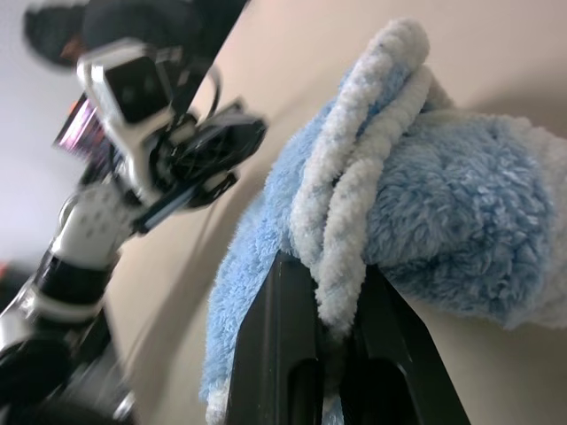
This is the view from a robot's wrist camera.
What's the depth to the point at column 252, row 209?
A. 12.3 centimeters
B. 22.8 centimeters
A. 12.3 centimeters
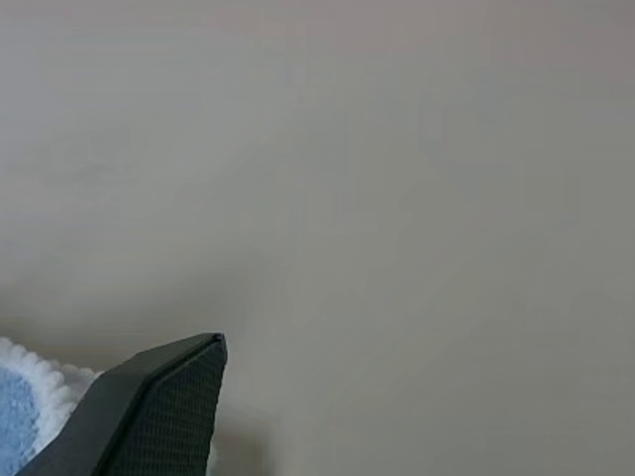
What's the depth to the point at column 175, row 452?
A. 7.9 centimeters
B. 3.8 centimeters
A. 7.9 centimeters
